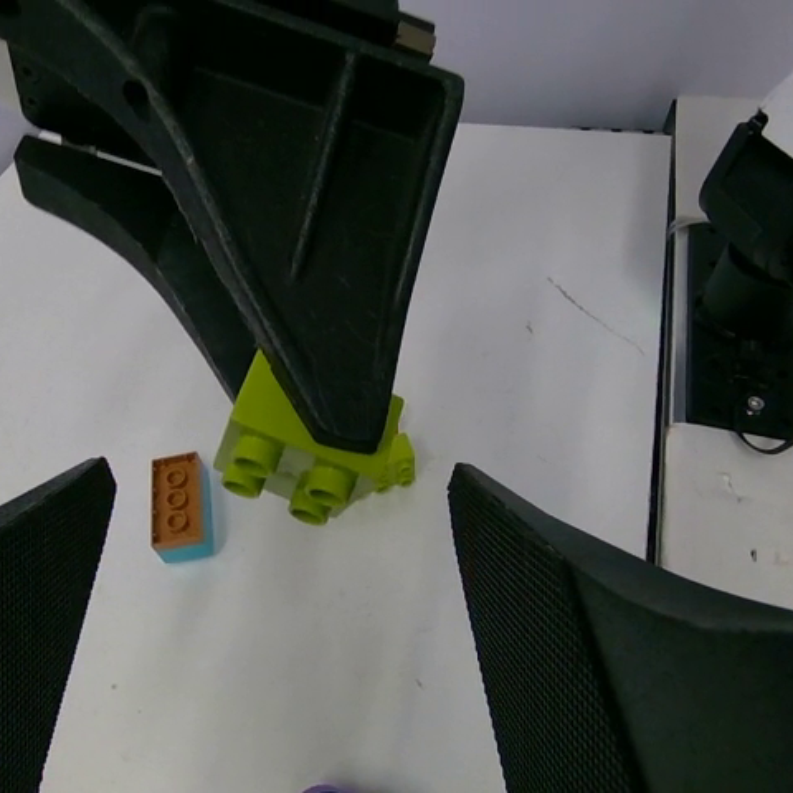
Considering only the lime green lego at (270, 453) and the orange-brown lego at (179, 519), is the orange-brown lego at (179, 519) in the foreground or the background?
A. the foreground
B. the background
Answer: B
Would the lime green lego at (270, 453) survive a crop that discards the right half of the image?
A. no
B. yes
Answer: B
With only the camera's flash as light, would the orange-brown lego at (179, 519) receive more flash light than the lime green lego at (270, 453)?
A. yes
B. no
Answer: B
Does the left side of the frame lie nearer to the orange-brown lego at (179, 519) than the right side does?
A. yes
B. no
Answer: A
